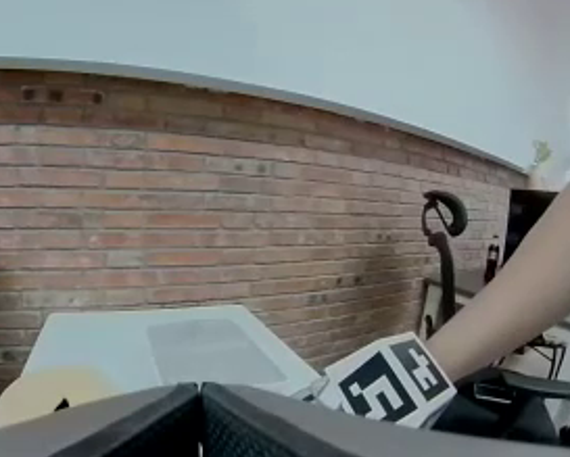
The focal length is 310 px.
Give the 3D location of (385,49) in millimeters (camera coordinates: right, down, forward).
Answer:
(423, -697, 1178)

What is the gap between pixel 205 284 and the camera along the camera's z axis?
39.51 inches

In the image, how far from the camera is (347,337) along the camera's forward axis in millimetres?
1434

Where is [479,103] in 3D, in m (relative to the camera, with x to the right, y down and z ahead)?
(1.089, -0.663, 1.633)

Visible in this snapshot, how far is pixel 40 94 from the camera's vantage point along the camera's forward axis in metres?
0.651

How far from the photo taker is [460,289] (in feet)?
4.944

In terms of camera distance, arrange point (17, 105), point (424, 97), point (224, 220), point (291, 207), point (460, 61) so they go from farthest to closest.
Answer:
point (460, 61), point (424, 97), point (291, 207), point (224, 220), point (17, 105)

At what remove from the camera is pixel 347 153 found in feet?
4.230

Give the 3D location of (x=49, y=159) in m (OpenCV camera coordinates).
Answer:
(-0.634, -0.196, 0.689)

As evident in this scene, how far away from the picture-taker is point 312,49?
98.2 centimetres

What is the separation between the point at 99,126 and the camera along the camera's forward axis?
0.757 metres

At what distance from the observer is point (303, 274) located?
1231mm

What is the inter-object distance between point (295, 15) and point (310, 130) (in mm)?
405

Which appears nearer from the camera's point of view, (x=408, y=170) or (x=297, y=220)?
(x=297, y=220)

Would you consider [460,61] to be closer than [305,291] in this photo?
No

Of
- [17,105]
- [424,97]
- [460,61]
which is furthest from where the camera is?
[460,61]

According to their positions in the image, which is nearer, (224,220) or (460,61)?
(224,220)

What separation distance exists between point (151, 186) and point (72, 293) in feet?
1.321

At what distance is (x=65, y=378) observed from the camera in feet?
1.226

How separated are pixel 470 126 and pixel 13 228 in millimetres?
2029

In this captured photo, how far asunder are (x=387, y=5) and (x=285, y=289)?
1.225 m

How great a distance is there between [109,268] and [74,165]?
321 millimetres

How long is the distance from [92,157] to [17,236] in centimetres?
31.7
